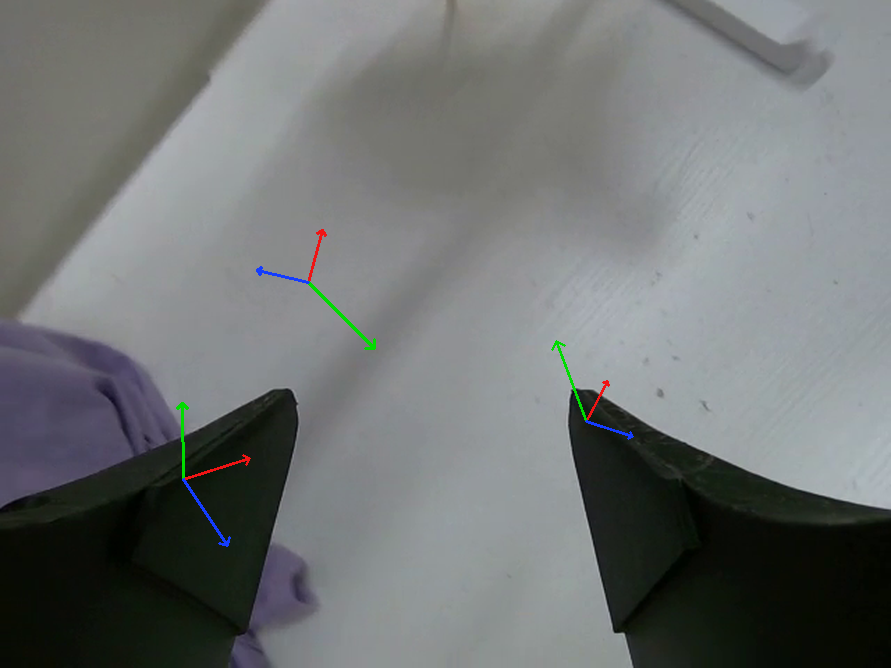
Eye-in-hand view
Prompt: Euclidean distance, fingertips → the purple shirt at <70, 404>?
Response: 31.3 cm

